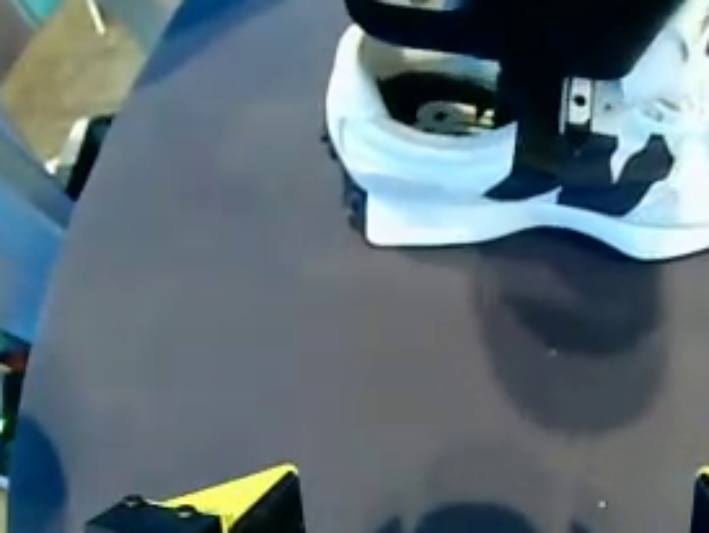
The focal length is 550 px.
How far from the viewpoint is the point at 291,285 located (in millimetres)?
328

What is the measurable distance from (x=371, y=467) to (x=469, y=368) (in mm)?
75

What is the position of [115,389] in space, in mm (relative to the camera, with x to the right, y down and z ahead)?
(-163, 77, 332)

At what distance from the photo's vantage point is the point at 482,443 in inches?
10.50

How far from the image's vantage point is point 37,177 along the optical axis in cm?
70.0

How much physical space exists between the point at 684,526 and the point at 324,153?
31.4 centimetres

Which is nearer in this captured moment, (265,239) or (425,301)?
(425,301)

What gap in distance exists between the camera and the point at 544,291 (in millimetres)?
290

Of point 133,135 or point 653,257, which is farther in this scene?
point 133,135

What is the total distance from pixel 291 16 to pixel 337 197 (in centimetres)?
19.4

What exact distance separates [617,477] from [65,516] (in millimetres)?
349

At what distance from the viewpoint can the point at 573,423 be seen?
258 mm

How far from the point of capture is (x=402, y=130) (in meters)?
0.26

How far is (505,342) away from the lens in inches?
11.17

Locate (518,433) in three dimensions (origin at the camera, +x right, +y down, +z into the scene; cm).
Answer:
(8.2, 8.7, 26.4)

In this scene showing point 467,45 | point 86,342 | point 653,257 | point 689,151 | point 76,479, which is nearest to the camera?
point 467,45

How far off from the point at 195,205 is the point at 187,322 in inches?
3.27

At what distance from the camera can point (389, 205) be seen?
30.3 centimetres

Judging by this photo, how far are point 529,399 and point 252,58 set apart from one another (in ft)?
1.09

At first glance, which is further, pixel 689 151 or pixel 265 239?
pixel 265 239

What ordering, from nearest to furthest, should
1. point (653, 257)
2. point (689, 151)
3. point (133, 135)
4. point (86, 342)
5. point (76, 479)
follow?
1. point (689, 151)
2. point (653, 257)
3. point (76, 479)
4. point (86, 342)
5. point (133, 135)

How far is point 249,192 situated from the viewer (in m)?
0.36

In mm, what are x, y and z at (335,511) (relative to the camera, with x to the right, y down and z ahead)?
(-16, 129, 272)
